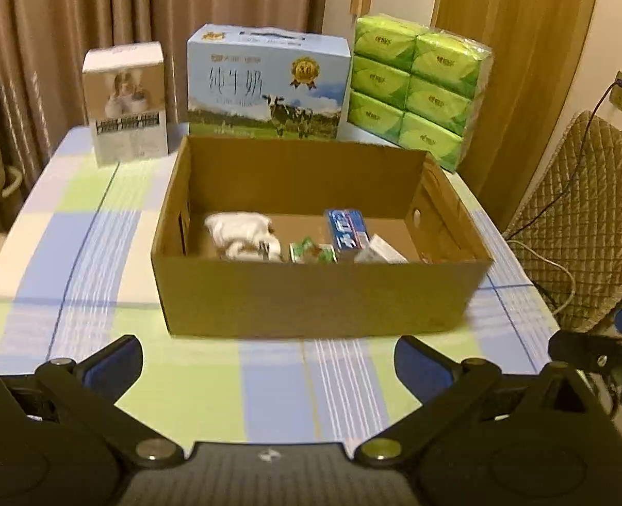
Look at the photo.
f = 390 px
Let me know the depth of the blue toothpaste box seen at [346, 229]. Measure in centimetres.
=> 52.3 cm
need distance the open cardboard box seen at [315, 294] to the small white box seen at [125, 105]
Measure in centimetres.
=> 44.9 cm
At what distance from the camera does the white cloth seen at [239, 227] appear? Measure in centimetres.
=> 47.2 cm
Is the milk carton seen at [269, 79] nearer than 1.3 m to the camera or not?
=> yes
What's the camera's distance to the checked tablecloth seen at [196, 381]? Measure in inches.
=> 14.6 in
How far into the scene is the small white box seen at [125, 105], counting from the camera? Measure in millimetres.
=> 543 mm
